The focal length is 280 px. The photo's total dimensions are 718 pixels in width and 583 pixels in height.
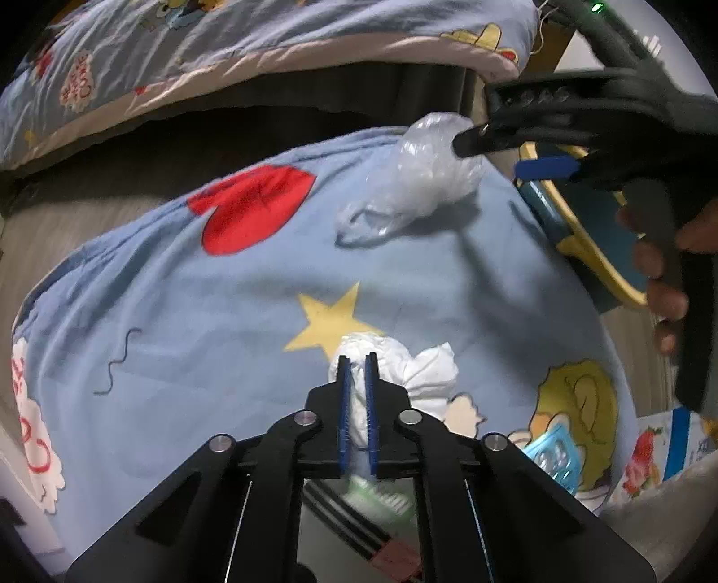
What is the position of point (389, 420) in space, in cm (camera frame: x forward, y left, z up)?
(8.0, -0.9, -3.9)

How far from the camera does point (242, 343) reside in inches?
5.57

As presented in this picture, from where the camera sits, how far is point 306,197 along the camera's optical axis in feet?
0.597

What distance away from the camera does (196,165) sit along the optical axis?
1.587ft

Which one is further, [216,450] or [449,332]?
[449,332]

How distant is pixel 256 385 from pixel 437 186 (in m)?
0.164

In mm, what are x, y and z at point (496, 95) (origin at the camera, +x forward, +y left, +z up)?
(84, -58, 86)

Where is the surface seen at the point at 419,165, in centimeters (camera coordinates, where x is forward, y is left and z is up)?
(16.6, -4.0, 8.7)

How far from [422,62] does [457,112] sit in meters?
0.160

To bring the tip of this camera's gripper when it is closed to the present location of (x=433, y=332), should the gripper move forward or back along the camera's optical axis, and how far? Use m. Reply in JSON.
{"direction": "forward", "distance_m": 0.028}

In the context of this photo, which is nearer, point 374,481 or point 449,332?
point 374,481

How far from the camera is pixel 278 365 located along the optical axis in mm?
141

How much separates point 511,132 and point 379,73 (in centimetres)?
30.8

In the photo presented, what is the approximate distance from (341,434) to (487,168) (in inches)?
10.22

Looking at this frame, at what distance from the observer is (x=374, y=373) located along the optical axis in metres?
0.103

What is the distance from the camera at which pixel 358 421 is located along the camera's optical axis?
0.106 metres

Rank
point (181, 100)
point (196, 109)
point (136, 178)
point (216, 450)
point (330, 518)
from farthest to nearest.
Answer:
point (136, 178)
point (196, 109)
point (181, 100)
point (330, 518)
point (216, 450)

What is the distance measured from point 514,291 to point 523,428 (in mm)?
97

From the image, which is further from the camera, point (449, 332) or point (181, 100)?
point (181, 100)

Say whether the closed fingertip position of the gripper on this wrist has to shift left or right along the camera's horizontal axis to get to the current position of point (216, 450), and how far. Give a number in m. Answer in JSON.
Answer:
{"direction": "left", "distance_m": 0.039}

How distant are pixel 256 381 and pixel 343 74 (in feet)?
1.313

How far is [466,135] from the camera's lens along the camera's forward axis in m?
0.135

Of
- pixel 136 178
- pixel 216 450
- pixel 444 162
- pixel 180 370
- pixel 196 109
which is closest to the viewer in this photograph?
pixel 216 450

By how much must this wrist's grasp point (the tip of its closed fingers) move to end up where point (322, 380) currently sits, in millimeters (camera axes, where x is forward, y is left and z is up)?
(11, 20, -10)

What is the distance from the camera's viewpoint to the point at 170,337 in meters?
0.134

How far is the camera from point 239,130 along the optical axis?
537 mm

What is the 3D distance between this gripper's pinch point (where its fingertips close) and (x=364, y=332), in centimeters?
2.8
